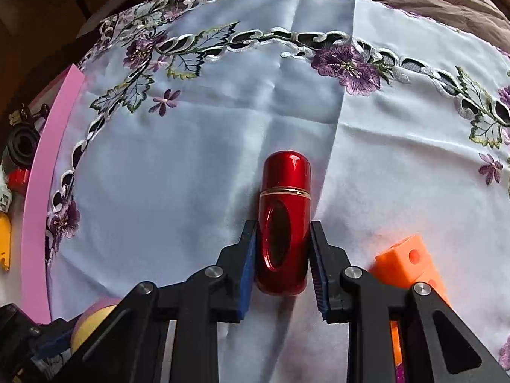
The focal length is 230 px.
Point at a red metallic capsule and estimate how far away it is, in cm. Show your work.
Location: (284, 217)
Edges: (257, 221), (309, 224)
Size in pixels = √((309 - 257)² + (224 - 221)²) = 52 px
Actual size ≈ 2.5 cm
Depth = focal length × actual size / size in pixels = 230 × 2.5 / 52 = 11.1 cm
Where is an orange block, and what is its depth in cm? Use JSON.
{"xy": [411, 262], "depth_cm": 9.3}
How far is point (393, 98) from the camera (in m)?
0.155
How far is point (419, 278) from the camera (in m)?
0.086
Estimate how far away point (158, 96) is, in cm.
16.7
